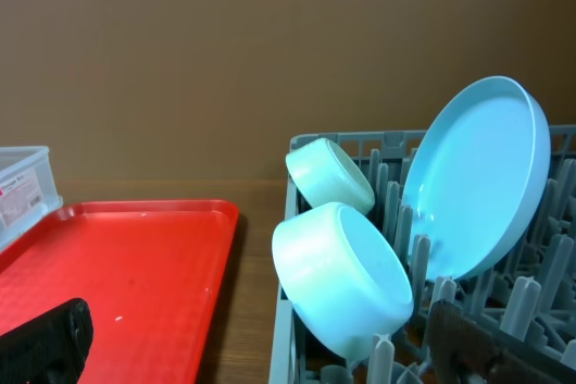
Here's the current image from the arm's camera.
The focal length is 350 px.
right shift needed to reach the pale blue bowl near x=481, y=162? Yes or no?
Yes
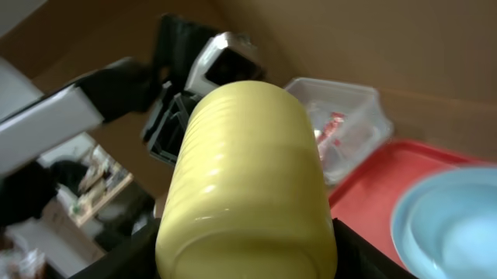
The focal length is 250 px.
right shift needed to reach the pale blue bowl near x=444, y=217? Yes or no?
Yes
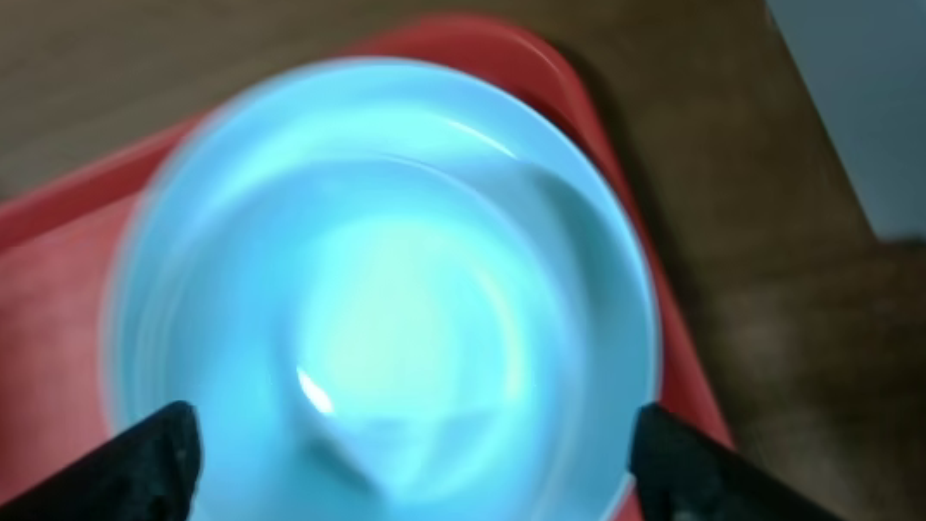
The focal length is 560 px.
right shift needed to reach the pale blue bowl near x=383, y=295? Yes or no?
No
